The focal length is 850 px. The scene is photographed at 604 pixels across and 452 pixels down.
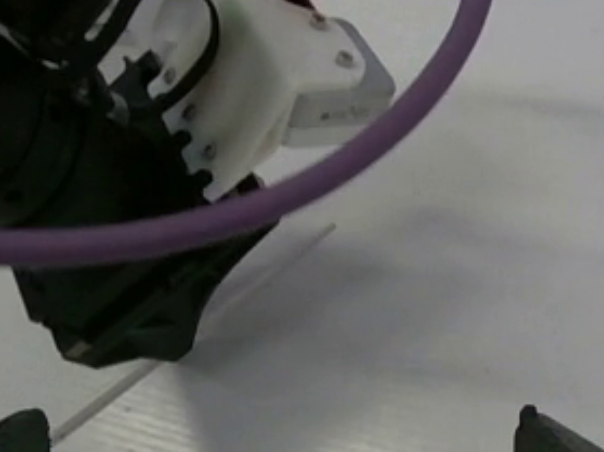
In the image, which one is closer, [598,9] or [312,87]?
[312,87]

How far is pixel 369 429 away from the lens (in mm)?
363

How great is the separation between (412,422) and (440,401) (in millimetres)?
15

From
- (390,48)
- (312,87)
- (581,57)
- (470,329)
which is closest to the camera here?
(312,87)

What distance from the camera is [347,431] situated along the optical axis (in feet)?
1.20

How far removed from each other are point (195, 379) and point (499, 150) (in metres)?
0.18

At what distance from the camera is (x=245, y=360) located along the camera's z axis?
393 millimetres

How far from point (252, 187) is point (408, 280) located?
109 millimetres

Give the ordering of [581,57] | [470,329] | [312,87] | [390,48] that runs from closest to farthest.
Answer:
[312,87] → [470,329] → [581,57] → [390,48]

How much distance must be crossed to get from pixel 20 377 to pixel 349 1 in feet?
0.88

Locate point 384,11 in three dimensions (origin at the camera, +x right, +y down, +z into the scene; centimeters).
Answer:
(4.4, -11.4, 47.5)

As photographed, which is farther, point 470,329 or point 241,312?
point 241,312

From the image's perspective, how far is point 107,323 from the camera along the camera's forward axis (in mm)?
318

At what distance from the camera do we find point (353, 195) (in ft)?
1.39

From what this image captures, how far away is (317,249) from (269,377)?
0.221 ft

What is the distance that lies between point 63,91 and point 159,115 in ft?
0.15

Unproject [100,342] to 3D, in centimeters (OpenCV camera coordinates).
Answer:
(-7.7, 4.5, 32.1)

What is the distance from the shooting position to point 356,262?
404 millimetres

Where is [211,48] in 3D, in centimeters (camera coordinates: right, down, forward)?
(-3.1, -6.0, 29.9)

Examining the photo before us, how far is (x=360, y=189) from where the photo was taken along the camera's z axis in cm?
42.4

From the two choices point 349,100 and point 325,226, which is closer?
point 349,100

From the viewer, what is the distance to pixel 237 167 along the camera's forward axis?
29.2 centimetres

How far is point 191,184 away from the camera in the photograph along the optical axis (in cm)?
30.0
